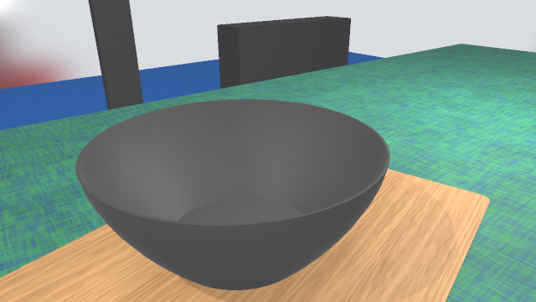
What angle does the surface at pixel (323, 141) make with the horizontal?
about 65 degrees

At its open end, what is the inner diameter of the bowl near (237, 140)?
about 0.237 m

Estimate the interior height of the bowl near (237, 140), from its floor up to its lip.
about 0.093 m

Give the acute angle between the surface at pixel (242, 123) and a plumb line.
about 22 degrees

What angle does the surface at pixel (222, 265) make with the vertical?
about 27 degrees

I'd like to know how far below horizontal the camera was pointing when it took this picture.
about 24 degrees

